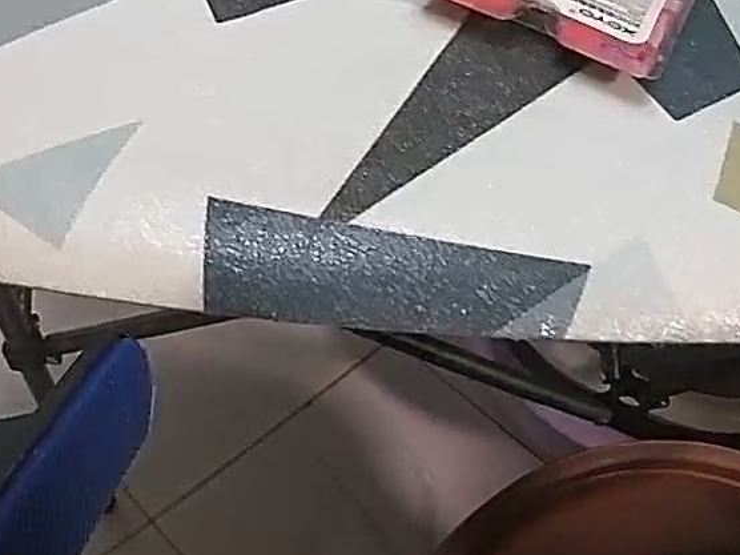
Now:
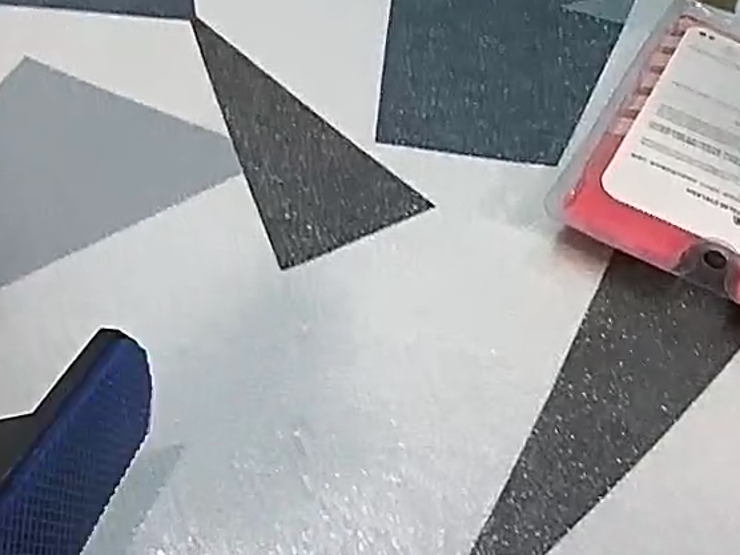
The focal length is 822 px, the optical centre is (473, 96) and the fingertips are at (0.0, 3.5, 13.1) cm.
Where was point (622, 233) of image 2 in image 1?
out of view
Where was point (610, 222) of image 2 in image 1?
out of view
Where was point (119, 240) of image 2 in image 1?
[97, 10]
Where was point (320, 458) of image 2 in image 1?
[235, 132]
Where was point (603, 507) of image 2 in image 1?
[445, 165]
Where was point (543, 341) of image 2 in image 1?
[407, 66]
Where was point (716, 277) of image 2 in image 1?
[540, 22]
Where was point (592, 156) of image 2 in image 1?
out of view
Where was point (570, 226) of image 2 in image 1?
out of view
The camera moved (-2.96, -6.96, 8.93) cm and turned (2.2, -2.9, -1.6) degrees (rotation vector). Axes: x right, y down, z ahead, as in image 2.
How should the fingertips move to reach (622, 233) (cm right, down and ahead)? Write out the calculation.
In image 1: out of view, so can't triangulate
Depth ≈ 24.6 cm
Right of the camera = (x - centre x) × depth / focal length = (622 - 473) × 24.6 / 822 = 4.5 cm
Down from the camera = (y - centre y) × depth / focal length = (233 - 96) × 24.6 / 822 = 4.1 cm
Offset = (right, down, depth) - fingertips = (4.5, 4.1, 24.6) - (0.0, 3.5, 13.1) = (4.5, 0.6, 11.5) cm
If I closed now, would that point be between the fingertips? no
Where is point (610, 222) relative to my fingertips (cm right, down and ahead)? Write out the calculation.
In image 1: out of view, so can't triangulate
Depth ≈ 25.0 cm
Right of the camera = (x - centre x) × depth / focal length = (610 - 473) × 25.0 / 822 = 4.2 cm
Down from the camera = (y - centre y) × depth / focal length = (222 - 96) × 25.0 / 822 = 3.8 cm
Offset = (right, down, depth) - fingertips = (4.2, 3.8, 25.0) - (0.0, 3.5, 13.1) = (4.2, 0.3, 11.9) cm
If I closed now, would that point be between the fingertips? no
